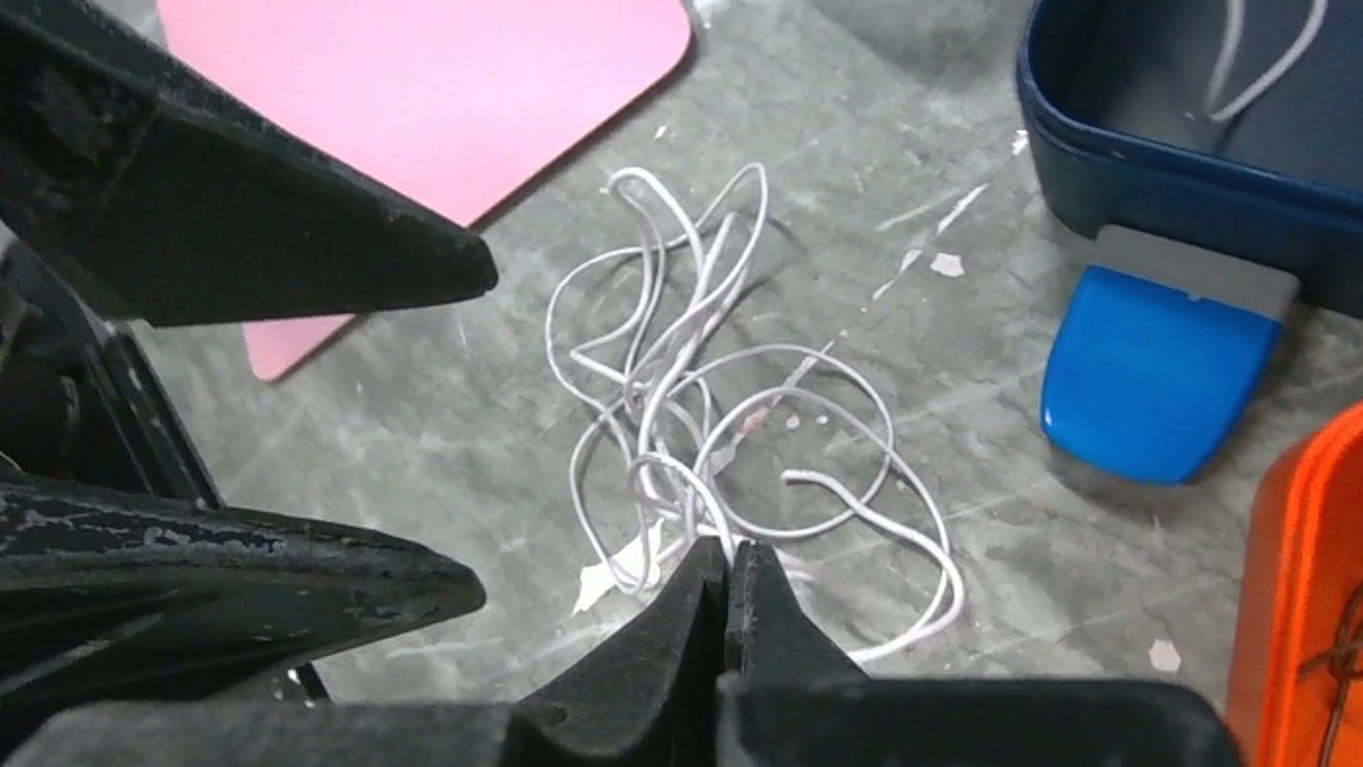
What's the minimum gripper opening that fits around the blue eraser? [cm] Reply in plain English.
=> Somewhere near 4.2 centimetres.
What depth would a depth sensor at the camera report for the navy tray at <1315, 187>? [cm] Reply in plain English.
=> 14.3 centimetres, roughly.
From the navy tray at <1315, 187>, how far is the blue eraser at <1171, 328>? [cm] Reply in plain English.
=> Somewhere around 4.5 centimetres.
